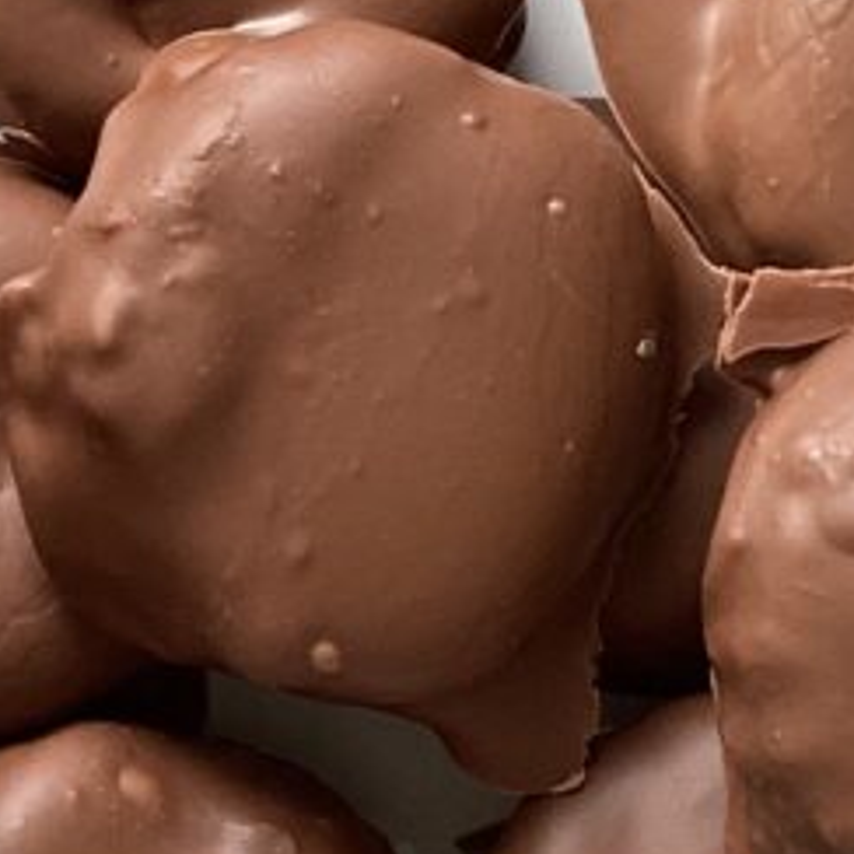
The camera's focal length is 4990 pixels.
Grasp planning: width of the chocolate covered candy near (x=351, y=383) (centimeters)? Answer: 5.5 centimeters
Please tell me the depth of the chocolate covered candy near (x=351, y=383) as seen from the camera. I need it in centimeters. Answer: 40.3 centimeters
